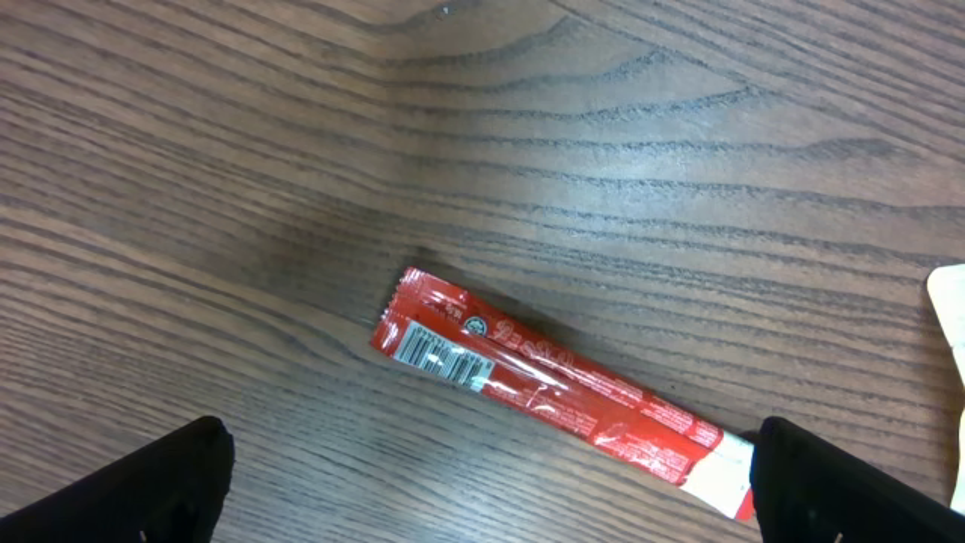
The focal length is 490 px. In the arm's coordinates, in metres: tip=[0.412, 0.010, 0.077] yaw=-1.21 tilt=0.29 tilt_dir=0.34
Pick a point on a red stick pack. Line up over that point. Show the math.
Red stick pack: at (444, 332)
Going straight down, the gripper lands at: (480, 336)
Error right in the picture ≈ -0.012 m
Error up in the picture ≈ 0.001 m
Picture right, in the arm's axes = (cos(yaw), sin(yaw)) = (cos(-1.21), sin(-1.21)) = (0.353, -0.936)
Picture up, in the arm's axes = (-sin(yaw), cos(yaw)) = (0.936, 0.353)
Move = error right * picture right + error up * picture up = -0.012 * (0.353, -0.936) + 0.001 * (0.936, 0.353) = (-0.003, 0.012) m
Target = tip + move = (0.412, 0.010) + (-0.003, 0.012) = (0.409, 0.022) m
Distance to move = sqrt((-0.003)^2 + 0.012^2) = 0.012 m
Lined up before moving (within 0.02 m)? 0.012 < 0.02, so yes
